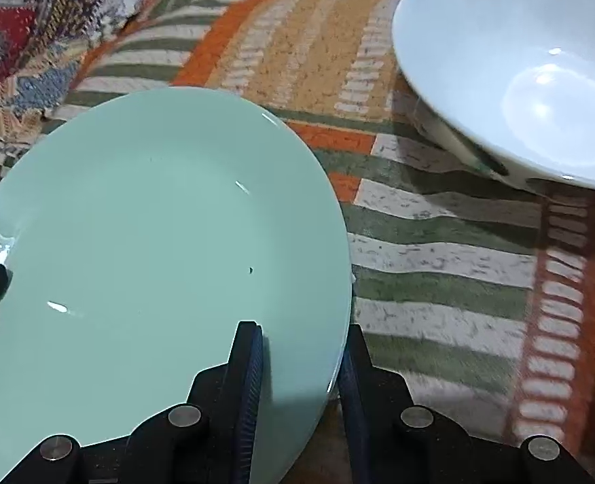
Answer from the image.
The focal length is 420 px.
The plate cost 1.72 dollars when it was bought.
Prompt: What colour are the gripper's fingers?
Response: Black

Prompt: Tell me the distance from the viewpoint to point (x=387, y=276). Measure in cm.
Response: 15.1 centimetres.

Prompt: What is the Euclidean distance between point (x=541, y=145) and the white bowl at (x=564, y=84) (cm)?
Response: About 4.3 centimetres.

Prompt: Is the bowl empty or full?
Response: Empty

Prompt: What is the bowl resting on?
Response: The bowl is resting on a striped cloth.

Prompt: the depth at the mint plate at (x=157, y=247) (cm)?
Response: I'd say 16.3 centimetres.

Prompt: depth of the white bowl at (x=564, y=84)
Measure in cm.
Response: 16.0 centimetres, roughly.

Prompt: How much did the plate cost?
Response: The plate cost 1.72 dollars.

